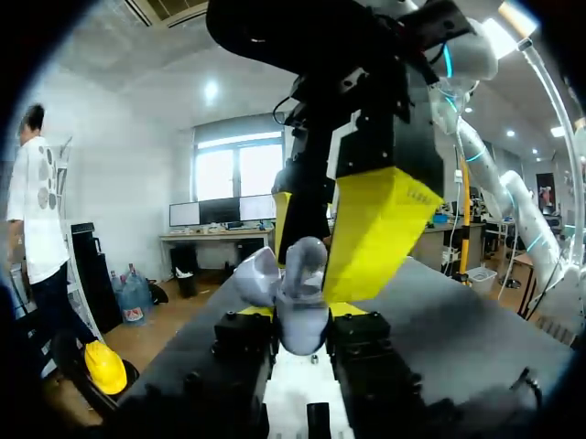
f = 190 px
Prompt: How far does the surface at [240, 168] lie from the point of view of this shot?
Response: From where the picture was taken, the surface at [240, 168] is about 2.95 meters away.

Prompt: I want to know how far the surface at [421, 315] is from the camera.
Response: The surface at [421, 315] appears at a camera distance of 0.30 meters.

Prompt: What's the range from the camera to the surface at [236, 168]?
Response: The picture puts the surface at [236, 168] at a depth of 2.94 meters.

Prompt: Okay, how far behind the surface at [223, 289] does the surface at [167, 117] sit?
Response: Seen from the camera, the surface at [167, 117] lies further off than the surface at [223, 289] by about 1.66 meters.

